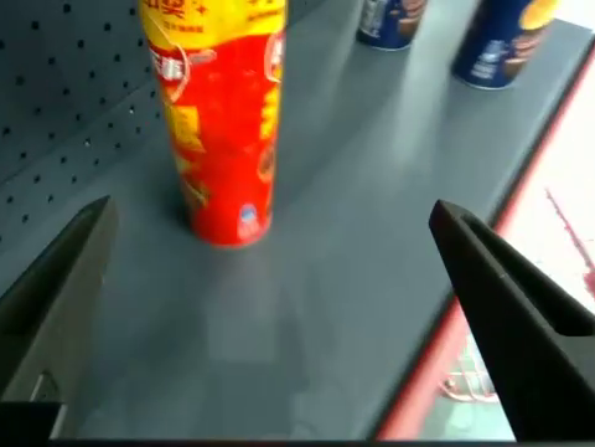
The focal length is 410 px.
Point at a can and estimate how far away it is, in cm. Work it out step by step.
Location: (510, 24)
Endpoints: (471, 24), (533, 51)
Span in pixels = sqrt((533 - 471)^2 + (51 - 24)^2) = 68 px
Physical span: about 6.2 cm
Depth = focal length * physical span / span in pixels = 410 * 6.2 / 68 = 37.4 cm
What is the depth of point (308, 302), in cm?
28.4
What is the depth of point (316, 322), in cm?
27.5
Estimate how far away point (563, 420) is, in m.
0.072
